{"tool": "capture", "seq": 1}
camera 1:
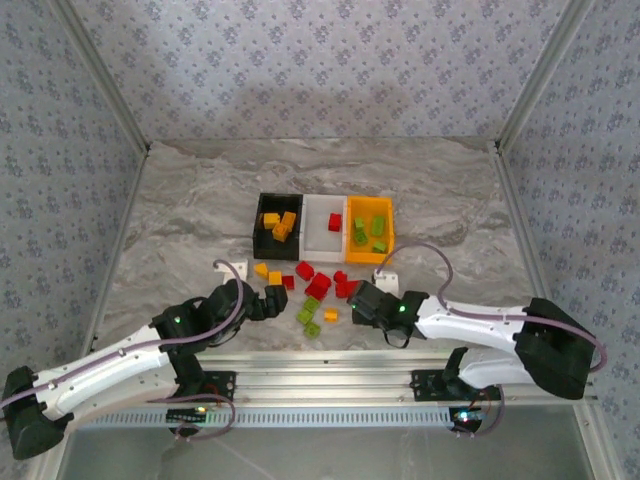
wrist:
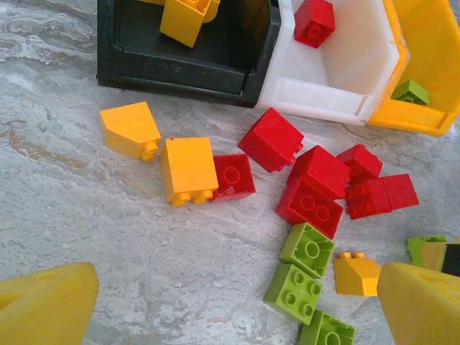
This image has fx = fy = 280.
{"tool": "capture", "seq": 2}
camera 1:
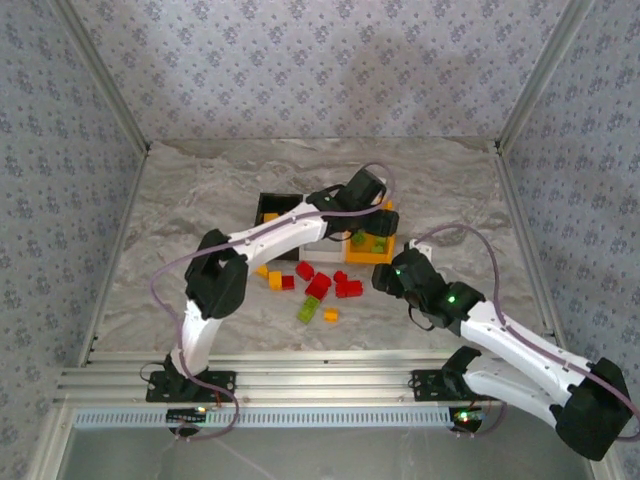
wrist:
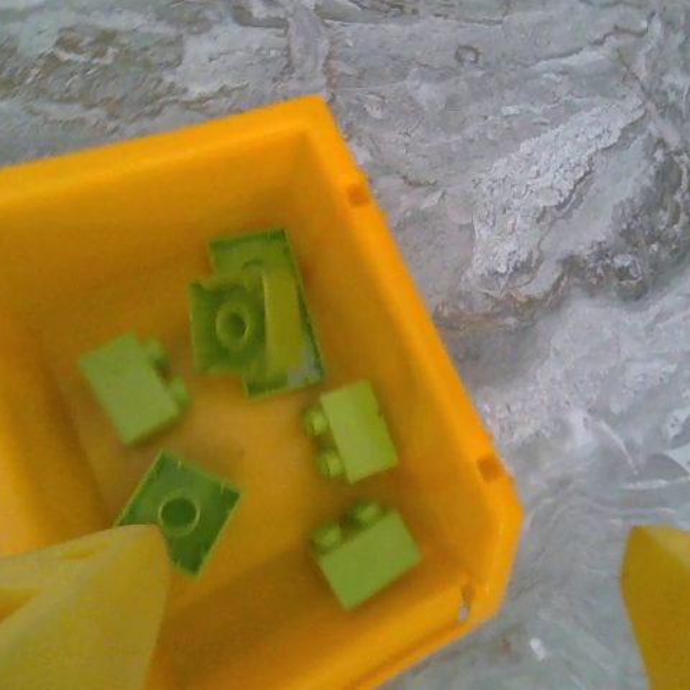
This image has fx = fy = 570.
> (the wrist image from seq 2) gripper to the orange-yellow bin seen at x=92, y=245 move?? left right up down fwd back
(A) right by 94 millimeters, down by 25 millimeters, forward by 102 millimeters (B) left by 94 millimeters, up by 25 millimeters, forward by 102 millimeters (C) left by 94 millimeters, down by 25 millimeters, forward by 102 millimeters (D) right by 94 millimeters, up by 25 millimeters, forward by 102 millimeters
B
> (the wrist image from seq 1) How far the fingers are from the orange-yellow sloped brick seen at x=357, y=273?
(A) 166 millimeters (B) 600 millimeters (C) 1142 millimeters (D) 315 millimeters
A
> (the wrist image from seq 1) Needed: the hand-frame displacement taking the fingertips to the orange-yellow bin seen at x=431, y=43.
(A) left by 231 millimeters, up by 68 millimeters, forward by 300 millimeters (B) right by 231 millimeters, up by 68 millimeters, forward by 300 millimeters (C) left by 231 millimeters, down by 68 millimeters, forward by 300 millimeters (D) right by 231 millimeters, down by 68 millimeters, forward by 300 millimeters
B
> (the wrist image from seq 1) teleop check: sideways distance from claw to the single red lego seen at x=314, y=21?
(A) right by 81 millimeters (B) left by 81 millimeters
A
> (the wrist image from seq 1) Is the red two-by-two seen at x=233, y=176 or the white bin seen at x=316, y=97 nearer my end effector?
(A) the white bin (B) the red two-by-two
B
